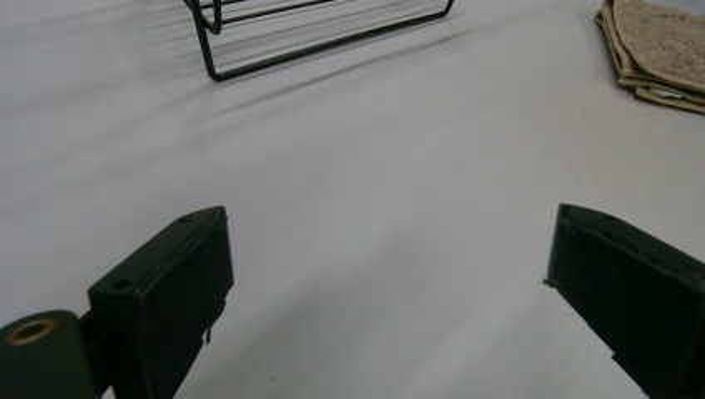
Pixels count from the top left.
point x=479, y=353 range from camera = 13cm
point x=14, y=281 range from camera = 13cm
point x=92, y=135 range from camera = 17cm
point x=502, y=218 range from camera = 17cm
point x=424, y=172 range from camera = 18cm
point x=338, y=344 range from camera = 13cm
